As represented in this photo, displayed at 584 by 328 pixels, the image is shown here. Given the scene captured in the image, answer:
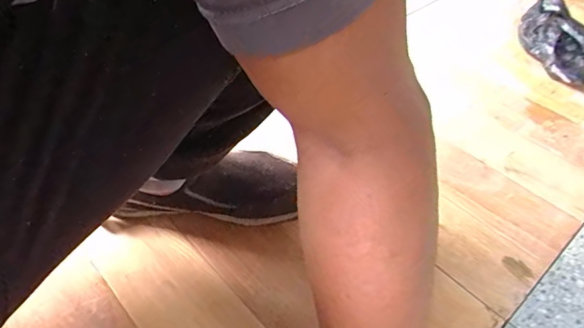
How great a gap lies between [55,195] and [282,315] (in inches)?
10.53

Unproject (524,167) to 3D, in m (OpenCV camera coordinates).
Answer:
(0.352, 0.006, 0.652)

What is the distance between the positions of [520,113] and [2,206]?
76.0 centimetres

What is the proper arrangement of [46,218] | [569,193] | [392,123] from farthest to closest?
[569,193]
[46,218]
[392,123]

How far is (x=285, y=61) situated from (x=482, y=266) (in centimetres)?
43.7

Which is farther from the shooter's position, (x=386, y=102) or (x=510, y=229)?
(x=510, y=229)

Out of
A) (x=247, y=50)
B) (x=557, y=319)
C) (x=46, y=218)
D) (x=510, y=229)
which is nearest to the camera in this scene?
(x=247, y=50)

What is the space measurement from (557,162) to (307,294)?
47.7cm

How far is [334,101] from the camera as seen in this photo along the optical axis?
203 mm

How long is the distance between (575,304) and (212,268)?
420 millimetres

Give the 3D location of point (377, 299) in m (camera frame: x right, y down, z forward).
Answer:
(0.046, 0.074, 0.232)

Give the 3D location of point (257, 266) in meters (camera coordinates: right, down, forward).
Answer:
(-0.040, 0.117, 0.488)

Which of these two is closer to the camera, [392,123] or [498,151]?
[392,123]

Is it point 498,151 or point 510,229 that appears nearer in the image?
point 510,229

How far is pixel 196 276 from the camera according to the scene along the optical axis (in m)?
0.473

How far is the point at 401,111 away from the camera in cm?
21.4

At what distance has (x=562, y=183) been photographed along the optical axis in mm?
629

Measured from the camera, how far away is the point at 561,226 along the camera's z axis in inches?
22.75

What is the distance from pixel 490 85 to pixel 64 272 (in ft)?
2.530

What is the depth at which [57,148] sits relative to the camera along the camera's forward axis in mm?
249

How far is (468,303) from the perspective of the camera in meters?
0.481

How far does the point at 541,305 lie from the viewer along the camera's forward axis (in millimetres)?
488

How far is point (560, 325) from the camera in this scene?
0.472 metres
